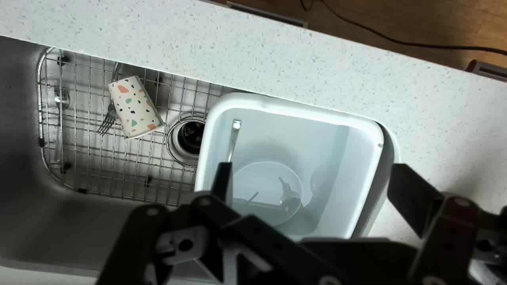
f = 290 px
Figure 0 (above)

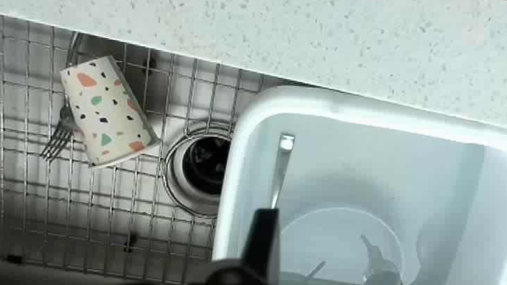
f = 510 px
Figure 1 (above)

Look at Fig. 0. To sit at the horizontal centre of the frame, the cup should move right.
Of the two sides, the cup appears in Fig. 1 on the left.
